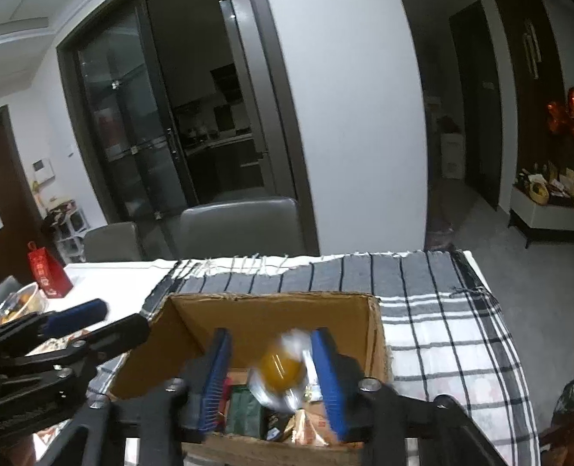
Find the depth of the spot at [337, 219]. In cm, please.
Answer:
136.7
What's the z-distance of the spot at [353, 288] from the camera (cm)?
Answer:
46.8
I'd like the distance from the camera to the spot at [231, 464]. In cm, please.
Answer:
21.2
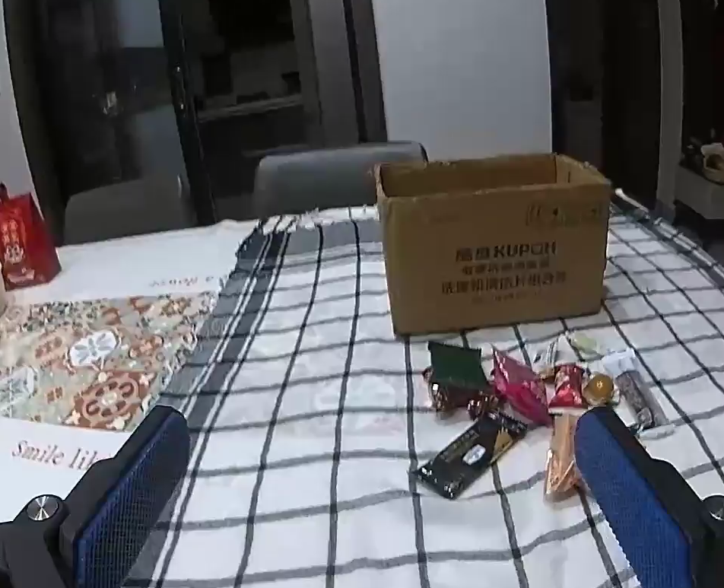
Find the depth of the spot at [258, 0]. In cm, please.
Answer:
284.0
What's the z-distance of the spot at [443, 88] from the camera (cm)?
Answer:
145.6
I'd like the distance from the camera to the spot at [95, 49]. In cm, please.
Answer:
150.8
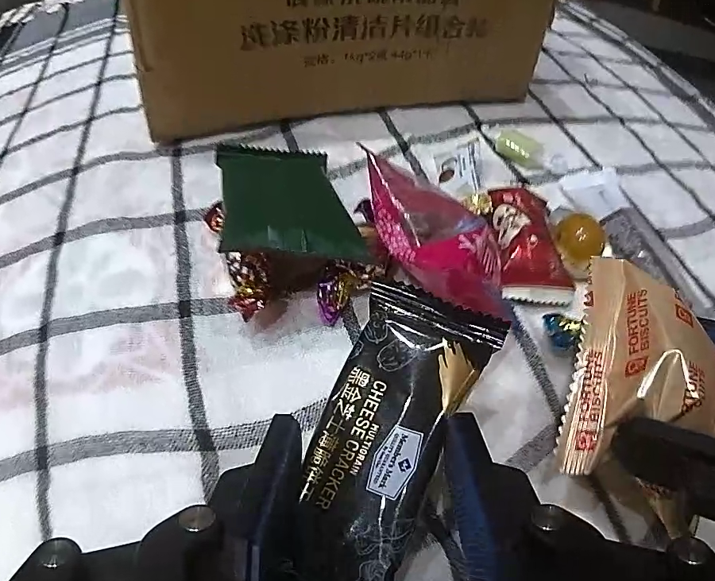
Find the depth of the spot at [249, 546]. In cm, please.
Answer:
7.2
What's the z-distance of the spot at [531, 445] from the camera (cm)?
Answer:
15.0
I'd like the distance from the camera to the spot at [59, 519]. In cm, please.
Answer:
12.2
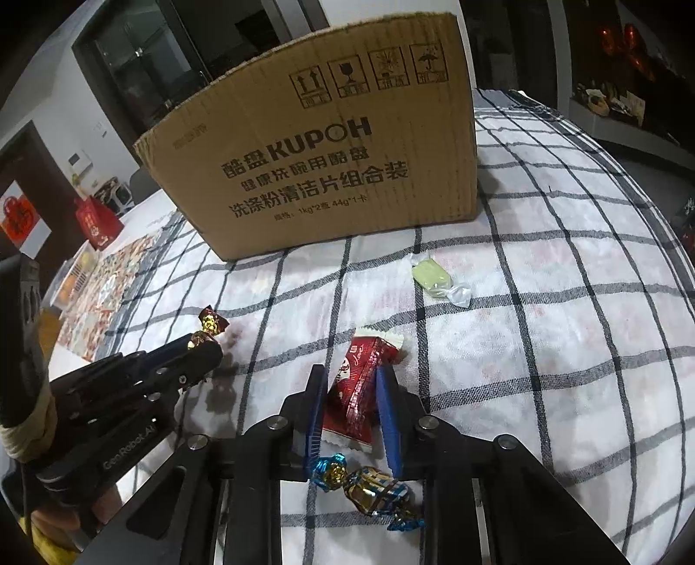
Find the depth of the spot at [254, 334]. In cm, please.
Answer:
18.4
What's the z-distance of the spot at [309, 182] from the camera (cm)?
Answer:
16.5
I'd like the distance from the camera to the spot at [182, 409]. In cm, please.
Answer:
16.5
